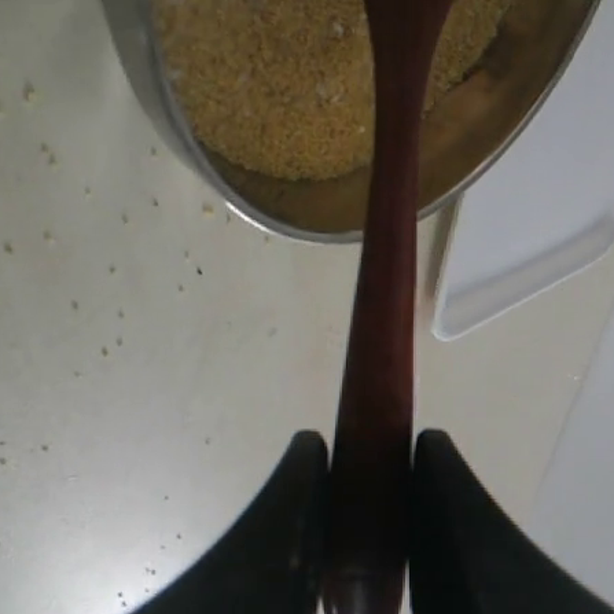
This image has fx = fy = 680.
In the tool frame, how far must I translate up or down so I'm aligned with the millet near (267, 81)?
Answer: In the tool frame, the vertical correction needed to align with the millet near (267, 81) is 2.5 in up.
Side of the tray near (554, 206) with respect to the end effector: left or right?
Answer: Confirmed: right.
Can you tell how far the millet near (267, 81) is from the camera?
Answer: 6.2 in, roughly.
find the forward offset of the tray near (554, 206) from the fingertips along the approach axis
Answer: That'd be 11.4 in.
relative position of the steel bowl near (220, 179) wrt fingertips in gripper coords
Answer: 1.2 in left, 1.9 in up and 1.4 in forward, relative to the hand.
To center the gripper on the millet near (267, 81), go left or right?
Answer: For the millet near (267, 81), it's left.
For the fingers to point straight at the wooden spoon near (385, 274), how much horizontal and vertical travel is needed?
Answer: You'd go 0.1 in right and 1.5 in up.
